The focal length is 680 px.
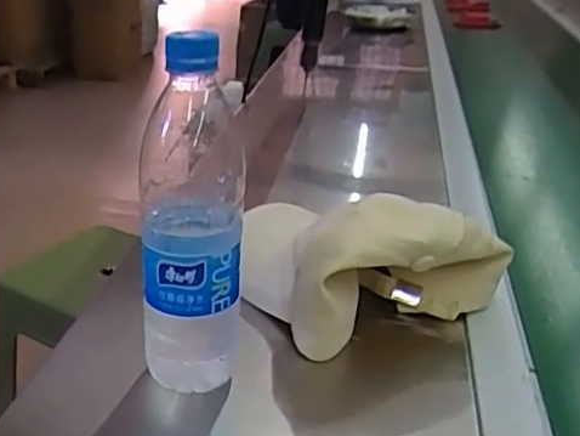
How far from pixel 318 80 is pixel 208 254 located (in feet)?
8.33

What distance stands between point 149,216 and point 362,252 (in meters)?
0.15

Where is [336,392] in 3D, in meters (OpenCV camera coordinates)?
(0.040, 0.149, 0.583)

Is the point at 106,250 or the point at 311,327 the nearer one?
the point at 311,327

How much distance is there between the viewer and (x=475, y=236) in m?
0.53

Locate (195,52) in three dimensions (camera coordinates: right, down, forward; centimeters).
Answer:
(-5.1, -8.7, 37.2)

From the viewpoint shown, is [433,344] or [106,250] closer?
[433,344]

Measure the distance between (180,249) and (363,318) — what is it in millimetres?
229

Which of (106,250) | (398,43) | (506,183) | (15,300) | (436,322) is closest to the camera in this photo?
(436,322)

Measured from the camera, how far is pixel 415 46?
5.961 feet

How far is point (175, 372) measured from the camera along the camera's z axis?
0.44 m

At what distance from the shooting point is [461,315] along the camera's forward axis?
56.8 centimetres

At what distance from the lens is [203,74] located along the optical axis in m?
0.38

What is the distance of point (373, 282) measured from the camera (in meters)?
0.57

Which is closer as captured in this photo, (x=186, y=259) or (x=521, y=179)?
(x=186, y=259)

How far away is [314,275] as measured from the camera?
0.47m

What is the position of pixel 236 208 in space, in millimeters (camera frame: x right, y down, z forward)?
(-34, -6, 427)

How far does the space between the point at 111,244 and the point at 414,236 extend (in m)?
0.80

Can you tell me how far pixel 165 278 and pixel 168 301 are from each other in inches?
0.63

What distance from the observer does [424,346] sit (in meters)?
0.57

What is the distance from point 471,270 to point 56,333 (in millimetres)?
703

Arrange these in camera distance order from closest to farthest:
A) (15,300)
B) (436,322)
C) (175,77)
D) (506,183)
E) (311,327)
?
(175,77), (311,327), (436,322), (506,183), (15,300)

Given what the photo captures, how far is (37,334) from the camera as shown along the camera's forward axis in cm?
104.8
